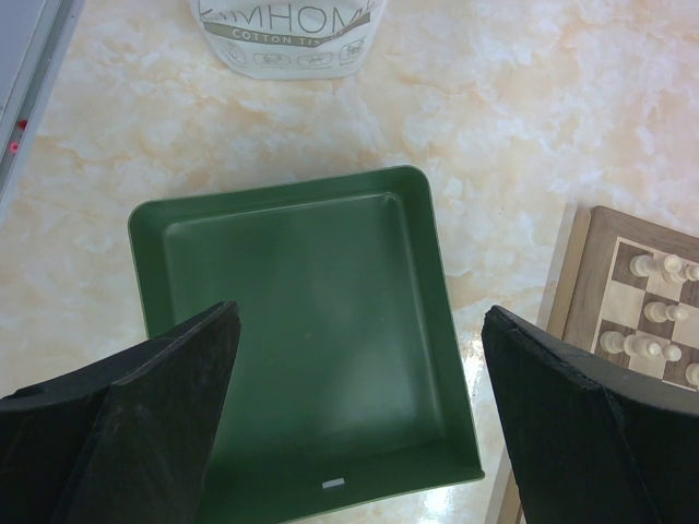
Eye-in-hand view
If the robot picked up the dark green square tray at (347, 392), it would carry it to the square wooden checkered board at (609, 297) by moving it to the right in the frame.
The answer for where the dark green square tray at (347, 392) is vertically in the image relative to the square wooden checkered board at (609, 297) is down.
